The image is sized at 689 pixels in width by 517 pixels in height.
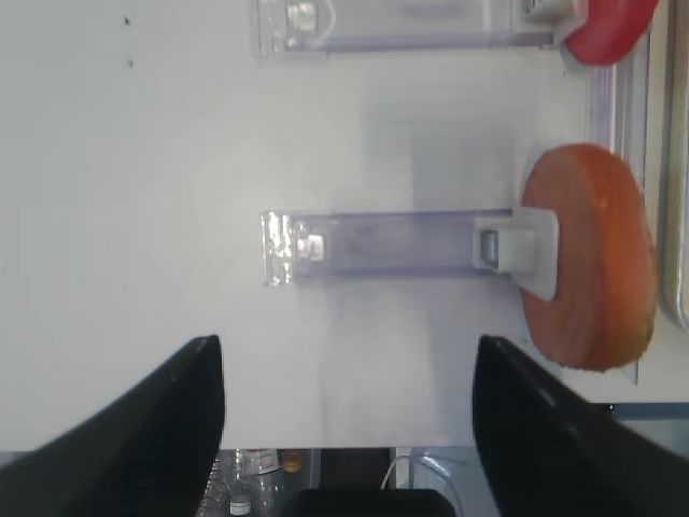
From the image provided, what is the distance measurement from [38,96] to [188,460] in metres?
0.24

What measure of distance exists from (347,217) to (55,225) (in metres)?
0.15

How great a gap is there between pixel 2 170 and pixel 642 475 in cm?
29.9

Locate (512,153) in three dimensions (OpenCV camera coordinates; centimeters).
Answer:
(8.5, -4.1, 26.8)

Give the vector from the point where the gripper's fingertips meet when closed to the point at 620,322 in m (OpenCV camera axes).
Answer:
(0.092, 0.002, 0.059)

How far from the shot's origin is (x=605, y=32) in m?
0.21

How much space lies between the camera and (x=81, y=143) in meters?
0.27

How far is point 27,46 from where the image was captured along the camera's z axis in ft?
0.87

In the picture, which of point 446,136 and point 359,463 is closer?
point 446,136

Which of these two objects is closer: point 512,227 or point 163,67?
point 512,227

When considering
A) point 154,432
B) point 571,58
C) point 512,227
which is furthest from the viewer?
point 571,58

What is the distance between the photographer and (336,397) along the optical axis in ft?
0.92

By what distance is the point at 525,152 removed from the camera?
0.880 feet

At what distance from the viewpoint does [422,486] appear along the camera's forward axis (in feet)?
0.97

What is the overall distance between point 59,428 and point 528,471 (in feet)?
0.90

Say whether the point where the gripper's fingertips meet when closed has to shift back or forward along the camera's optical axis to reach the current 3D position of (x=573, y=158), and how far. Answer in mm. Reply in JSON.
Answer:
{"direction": "forward", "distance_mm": 77}

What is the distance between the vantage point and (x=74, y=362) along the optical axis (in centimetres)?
28.0

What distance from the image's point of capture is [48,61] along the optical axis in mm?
265

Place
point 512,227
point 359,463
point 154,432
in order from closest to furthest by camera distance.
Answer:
point 154,432, point 512,227, point 359,463

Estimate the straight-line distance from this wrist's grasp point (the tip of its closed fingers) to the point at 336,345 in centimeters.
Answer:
15.9

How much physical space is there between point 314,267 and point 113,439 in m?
0.20

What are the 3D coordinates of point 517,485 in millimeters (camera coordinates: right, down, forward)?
(31, 45, 95)

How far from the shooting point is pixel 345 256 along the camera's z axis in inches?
10.75

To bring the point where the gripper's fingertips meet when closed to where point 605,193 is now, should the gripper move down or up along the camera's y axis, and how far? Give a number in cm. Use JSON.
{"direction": "up", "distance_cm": 4.2}

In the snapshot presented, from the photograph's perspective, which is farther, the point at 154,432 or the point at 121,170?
the point at 121,170

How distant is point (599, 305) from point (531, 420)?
10.9cm

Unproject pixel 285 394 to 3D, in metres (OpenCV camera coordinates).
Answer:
(-0.032, 0.085, 0.280)
